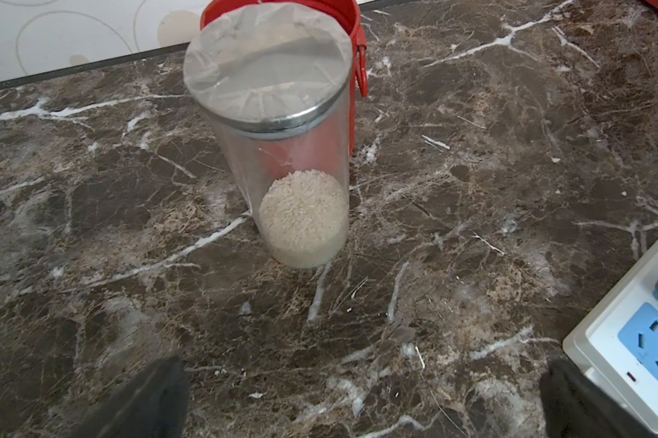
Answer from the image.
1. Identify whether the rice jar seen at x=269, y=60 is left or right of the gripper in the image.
That's left.
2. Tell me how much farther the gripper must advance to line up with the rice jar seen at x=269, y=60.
3.6 inches.
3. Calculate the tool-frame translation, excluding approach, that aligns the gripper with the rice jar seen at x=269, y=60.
Move 1.5 inches left and 2.3 inches up.
